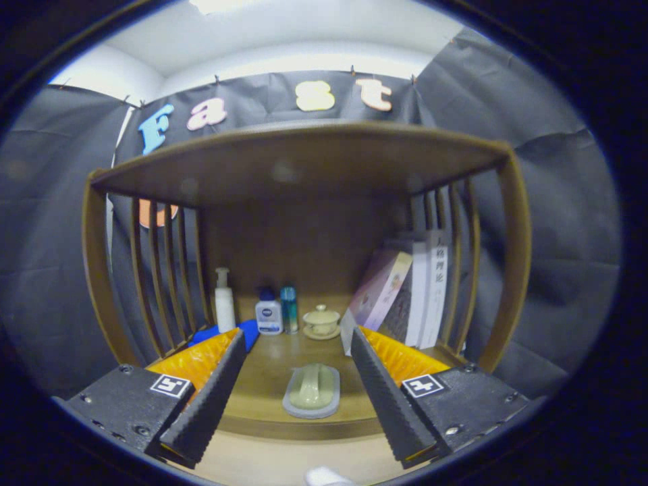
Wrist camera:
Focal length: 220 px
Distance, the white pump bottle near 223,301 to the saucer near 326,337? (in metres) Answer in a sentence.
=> A straight line from the white pump bottle near 223,301 to the saucer near 326,337 would be 0.250 m long.
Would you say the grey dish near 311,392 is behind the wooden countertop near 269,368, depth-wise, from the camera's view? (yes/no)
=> No.
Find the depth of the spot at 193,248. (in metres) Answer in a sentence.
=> From the viewpoint of this photo, the spot at 193,248 is 0.460 m away.
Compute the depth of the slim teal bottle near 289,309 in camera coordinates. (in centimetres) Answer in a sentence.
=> The slim teal bottle near 289,309 appears at a camera distance of 47.1 cm.
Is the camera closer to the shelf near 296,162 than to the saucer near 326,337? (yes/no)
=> Yes.
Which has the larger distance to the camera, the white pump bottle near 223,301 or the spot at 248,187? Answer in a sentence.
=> Of the white pump bottle near 223,301 and the spot at 248,187, the one farther from the camera is the white pump bottle near 223,301.
